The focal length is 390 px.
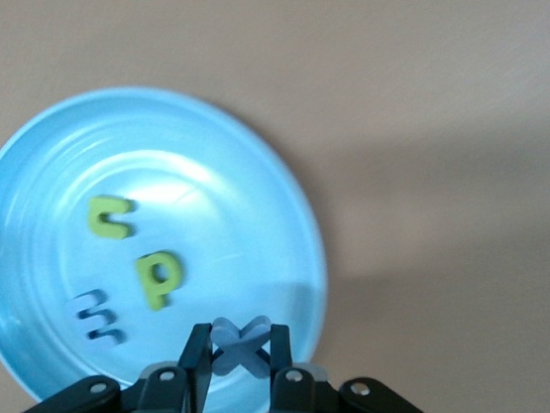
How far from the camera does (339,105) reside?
0.206 metres

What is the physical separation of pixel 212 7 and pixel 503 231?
19.6 centimetres

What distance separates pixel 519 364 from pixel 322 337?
109 mm

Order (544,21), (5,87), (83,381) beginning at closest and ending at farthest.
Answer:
(83,381)
(544,21)
(5,87)

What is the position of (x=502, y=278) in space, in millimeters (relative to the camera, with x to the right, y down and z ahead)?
(123, 39, 209)

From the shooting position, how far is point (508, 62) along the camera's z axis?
19.5 centimetres

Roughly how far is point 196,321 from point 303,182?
0.103 m

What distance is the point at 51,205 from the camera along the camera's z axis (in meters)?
0.222

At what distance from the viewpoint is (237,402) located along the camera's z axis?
0.708 ft

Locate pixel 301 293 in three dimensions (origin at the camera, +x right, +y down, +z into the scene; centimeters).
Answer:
(1.4, 4.6, 20.4)

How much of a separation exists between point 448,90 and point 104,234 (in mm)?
202

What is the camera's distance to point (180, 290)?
224 millimetres

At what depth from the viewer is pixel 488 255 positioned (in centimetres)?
20.8

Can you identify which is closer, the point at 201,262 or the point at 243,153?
the point at 243,153

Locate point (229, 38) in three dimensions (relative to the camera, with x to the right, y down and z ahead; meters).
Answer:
(-0.025, -0.090, 0.207)

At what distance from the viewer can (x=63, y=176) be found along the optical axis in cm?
21.9

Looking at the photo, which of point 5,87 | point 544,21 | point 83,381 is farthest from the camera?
point 5,87

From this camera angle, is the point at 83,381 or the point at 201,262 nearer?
the point at 83,381

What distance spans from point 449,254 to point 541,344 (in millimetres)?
72

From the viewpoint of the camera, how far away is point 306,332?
19.8cm

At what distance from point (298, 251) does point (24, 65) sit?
0.630 ft

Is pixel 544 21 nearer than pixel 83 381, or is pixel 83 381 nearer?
pixel 83 381

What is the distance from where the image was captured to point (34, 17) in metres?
0.216
